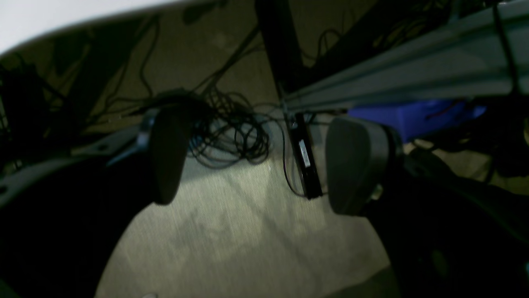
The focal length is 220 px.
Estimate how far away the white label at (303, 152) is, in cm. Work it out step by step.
True size ≈ 11.2 cm
Edges: (301, 140), (307, 167)
Apparent size = sqrt((307 - 301)^2 + (167 - 140)^2) = 28 px
Distance from the camera = focal length * true size / apparent size = 220 * 11.2 / 28 = 88.0 cm
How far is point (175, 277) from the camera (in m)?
0.988
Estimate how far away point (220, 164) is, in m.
0.930
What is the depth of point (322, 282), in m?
1.106
